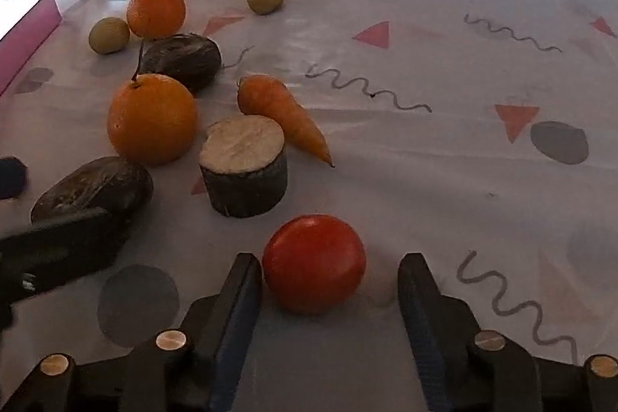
After a quarter turn to the right, which edge would the yellowish fruit at pixel (109, 34) be closer to, the bottom or top?
Answer: top
If a cover slid in from the right edge of the image, would the red tomato at pixel (313, 261) be hidden before or after the yellowish fruit at pixel (109, 34)?
Answer: before
Scanning the photo bottom row first and moving up, which gets encountered later, the yellowish fruit at pixel (109, 34) or the red tomato at pixel (313, 261)?
Answer: the yellowish fruit
Is the patterned cloth at pixel (590, 149) farther from the right or left edge of the photo?
Answer: left
